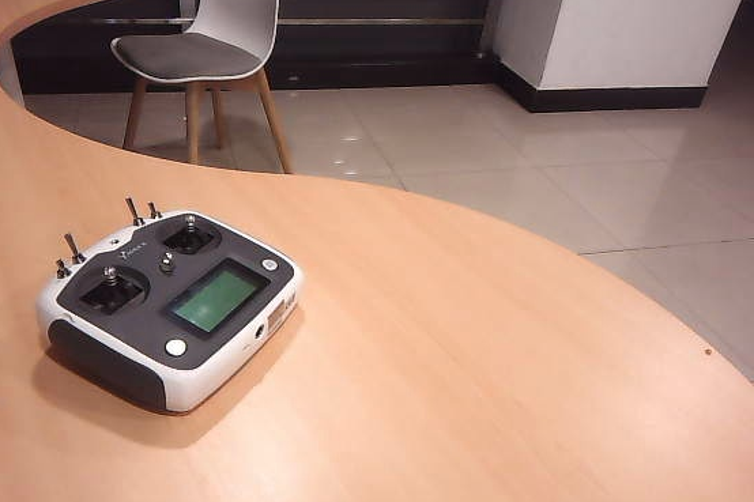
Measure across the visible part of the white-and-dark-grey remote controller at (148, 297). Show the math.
Real size: about 15.9 cm
Edge pixels: (72, 259), (254, 351)
Size in pixels = sqrt((254 - 72)^2 + (351 - 259)^2) = 204 px
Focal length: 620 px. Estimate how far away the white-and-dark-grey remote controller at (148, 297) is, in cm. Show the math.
Distance = focal length * real size / size in pixels = 620 * 15.9 / 204 = 48.3 cm
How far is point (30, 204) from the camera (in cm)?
64.8
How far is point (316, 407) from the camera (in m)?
0.45
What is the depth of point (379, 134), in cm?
277.7
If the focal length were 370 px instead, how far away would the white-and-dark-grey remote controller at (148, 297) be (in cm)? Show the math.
Distance = focal length * real size / size in pixels = 370 * 15.9 / 204 = 28.8 cm
